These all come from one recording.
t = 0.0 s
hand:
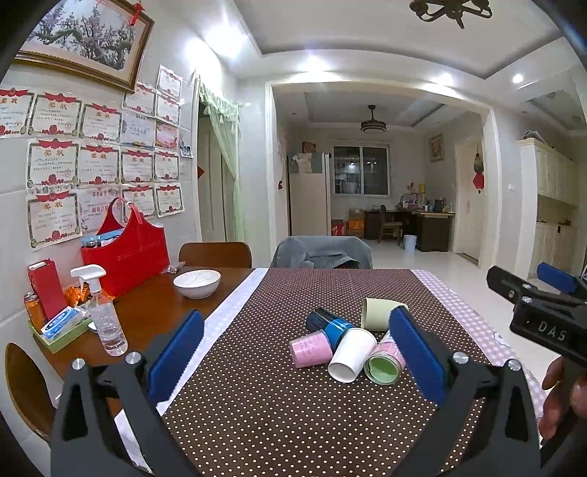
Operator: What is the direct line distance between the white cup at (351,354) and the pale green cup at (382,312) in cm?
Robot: 15.4
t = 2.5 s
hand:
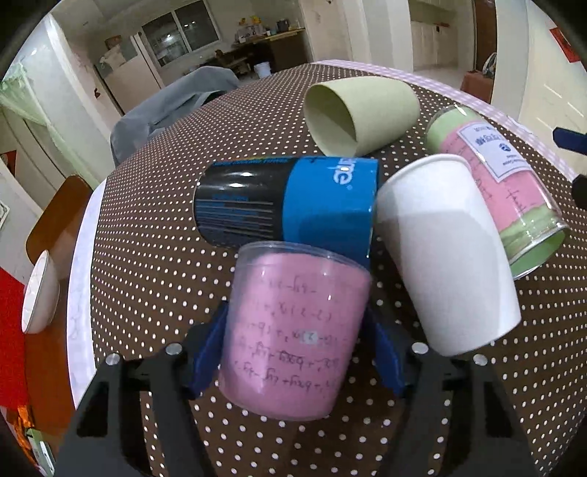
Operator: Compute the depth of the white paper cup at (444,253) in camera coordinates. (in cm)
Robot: 8.0
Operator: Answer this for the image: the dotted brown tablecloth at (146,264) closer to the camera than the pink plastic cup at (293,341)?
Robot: no
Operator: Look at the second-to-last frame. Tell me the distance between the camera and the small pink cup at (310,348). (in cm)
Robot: 37.0
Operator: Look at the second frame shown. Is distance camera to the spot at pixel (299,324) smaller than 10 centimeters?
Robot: yes
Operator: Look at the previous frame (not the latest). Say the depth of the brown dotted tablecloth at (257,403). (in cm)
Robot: 29.4
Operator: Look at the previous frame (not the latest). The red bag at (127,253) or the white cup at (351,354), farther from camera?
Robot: red bag
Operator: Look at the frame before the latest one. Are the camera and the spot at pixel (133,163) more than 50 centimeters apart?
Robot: yes
